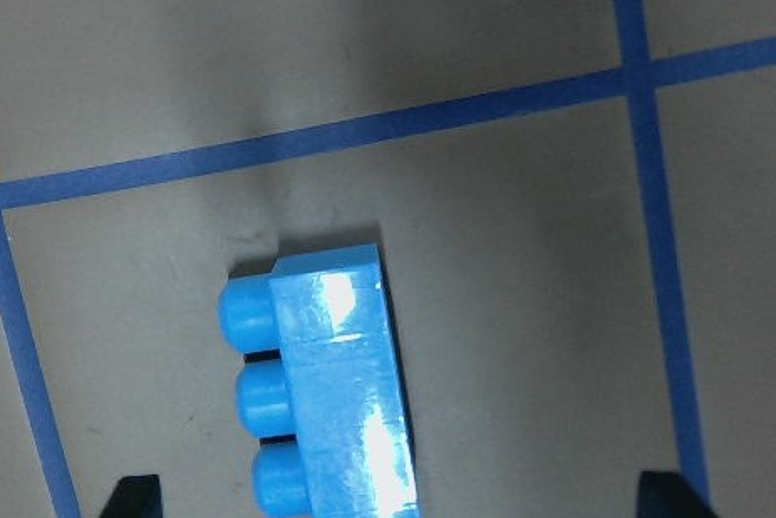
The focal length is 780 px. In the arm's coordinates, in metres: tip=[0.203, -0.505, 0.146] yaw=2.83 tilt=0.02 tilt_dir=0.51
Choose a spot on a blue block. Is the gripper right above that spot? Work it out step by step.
Blue block: pixel (331, 404)
Going straight down, the gripper lands at: (387, 343)
Error right in the image: about -0.020 m
Error up in the image: about -0.021 m
Image right, in the arm's axes = (cos(yaw), sin(yaw)) = (cos(2.83), sin(2.83)) = (-0.952, 0.307)
Image up, in the arm's axes = (-sin(yaw), cos(yaw)) = (-0.307, -0.952)
Move = error right * image right + error up * image up = -0.020 * (-0.952, 0.307) + (-0.021) * (-0.307, -0.952) = (0.025, 0.014) m
Goal = tip + move = (0.203, -0.505) + (0.025, 0.014) = (0.228, -0.491) m
Distance to move = sqrt(0.025^2 + 0.014^2) = 0.029 m
Lined up (within 0.02 m)? 0.029 >= 0.02, so no
